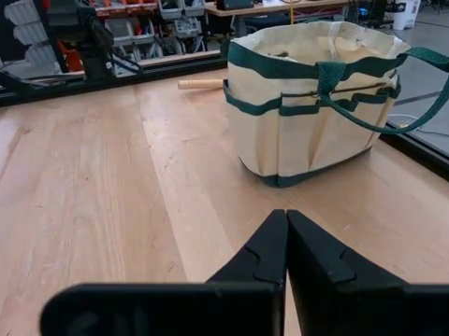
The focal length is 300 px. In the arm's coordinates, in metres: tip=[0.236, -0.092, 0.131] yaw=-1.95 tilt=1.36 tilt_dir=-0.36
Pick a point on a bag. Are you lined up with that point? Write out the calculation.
Bag: pixel (313, 98)
Spot straight below the gripper: below the picture
Error right in the picture ≈ 0.041 m
Error up in the picture ≈ 0.180 m
Picture right, in the arm's axes = (cos(yaw), sin(yaw)) = (cos(-1.95), sin(-1.95)) = (-0.370, -0.929)
Picture up, in the arm's axes = (-sin(yaw), cos(yaw)) = (0.929, -0.370)
Move = error right × picture right + error up × picture up = 0.041 × (-0.370, -0.929) + 0.180 × (0.929, -0.370) = (0.152, -0.105) m
Goal = tip + move = (0.236, -0.092) + (0.152, -0.105) = (0.388, -0.197) m
Length of the move = √(0.152² + (-0.105)²) = 0.185 m
Lined up (within 0.02 m)? 0.185 ≥ 0.02, so no
